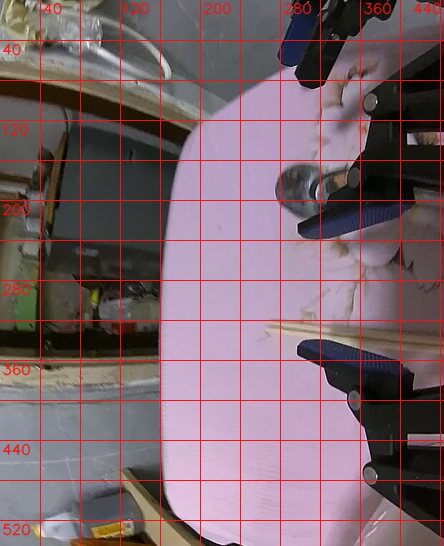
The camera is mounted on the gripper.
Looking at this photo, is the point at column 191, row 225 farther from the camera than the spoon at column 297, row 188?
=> yes
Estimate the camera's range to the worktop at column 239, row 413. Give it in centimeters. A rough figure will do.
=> roughly 20 centimetres
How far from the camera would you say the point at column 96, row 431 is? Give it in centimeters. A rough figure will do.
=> roughly 43 centimetres
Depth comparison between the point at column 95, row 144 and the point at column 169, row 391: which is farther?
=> the point at column 95, row 144
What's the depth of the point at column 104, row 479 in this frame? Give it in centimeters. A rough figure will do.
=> roughly 40 centimetres
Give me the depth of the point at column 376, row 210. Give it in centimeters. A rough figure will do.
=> roughly 7 centimetres
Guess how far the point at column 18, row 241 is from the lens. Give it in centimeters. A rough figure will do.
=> roughly 137 centimetres
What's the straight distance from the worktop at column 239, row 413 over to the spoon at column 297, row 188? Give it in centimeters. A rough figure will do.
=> roughly 18 centimetres
